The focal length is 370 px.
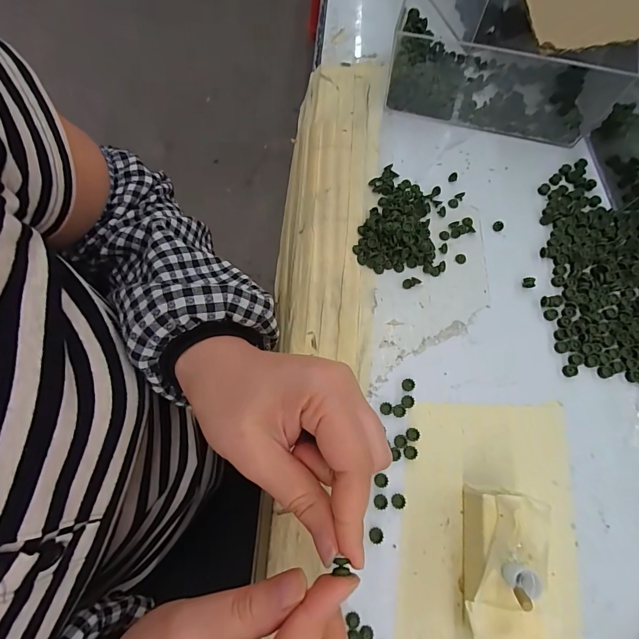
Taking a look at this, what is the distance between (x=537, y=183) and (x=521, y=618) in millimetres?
308

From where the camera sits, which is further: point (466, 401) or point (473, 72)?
point (473, 72)

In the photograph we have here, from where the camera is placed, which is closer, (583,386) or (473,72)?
(583,386)

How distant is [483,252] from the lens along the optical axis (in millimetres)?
300

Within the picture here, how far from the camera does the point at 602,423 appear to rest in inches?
10.27

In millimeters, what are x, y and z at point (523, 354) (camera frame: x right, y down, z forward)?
(150, 25, 276)

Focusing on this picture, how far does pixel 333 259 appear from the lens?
293 millimetres

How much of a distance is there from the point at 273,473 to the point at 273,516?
0.09 m

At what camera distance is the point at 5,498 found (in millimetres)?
155

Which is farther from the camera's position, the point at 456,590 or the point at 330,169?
the point at 330,169

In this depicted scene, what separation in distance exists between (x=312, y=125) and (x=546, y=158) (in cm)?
20.5

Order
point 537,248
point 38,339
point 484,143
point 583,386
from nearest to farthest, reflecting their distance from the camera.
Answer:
point 38,339
point 583,386
point 537,248
point 484,143

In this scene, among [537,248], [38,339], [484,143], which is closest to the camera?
[38,339]

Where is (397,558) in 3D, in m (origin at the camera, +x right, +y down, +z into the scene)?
(0.049, 0.151, 0.236)

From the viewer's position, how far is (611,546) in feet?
0.78

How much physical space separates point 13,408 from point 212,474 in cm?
23.7

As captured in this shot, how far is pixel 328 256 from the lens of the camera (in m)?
0.29

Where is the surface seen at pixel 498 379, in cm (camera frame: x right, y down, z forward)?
(12.9, 4.3, 27.0)

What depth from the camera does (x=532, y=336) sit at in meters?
0.28

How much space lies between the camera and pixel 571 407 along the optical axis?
264mm

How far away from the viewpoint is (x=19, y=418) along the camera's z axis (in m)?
0.16

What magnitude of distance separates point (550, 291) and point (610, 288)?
0.04 meters

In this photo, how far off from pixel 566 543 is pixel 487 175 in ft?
0.92
